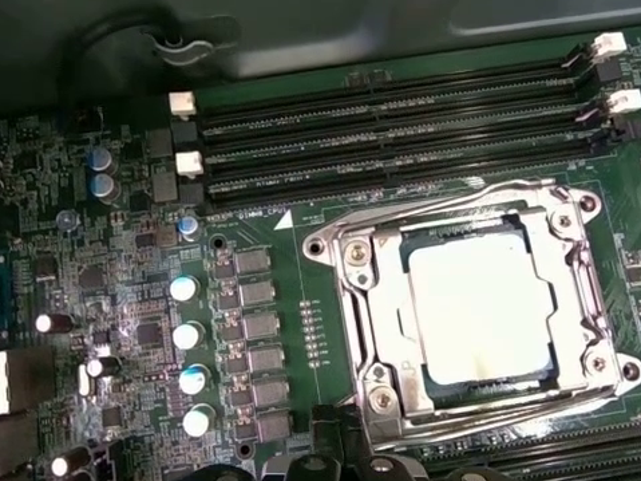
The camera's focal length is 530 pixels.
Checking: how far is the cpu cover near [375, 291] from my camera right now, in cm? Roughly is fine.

roughly 17 cm

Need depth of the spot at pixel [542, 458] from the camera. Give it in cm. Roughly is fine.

roughly 17 cm

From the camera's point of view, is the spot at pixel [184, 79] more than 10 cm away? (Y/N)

Y

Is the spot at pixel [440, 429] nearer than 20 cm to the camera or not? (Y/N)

Y

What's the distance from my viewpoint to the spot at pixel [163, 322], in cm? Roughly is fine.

roughly 17 cm

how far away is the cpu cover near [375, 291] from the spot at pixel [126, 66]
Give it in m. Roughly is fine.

roughly 0.11 m

